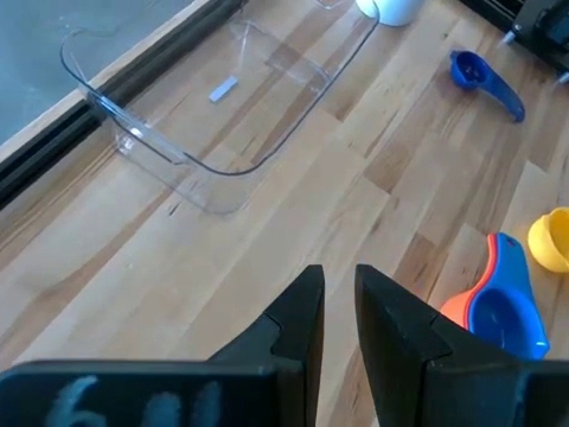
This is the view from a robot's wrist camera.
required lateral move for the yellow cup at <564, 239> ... right
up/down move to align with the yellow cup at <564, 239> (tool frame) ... down: 12 centimetres
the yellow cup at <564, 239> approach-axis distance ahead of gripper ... 31 centimetres
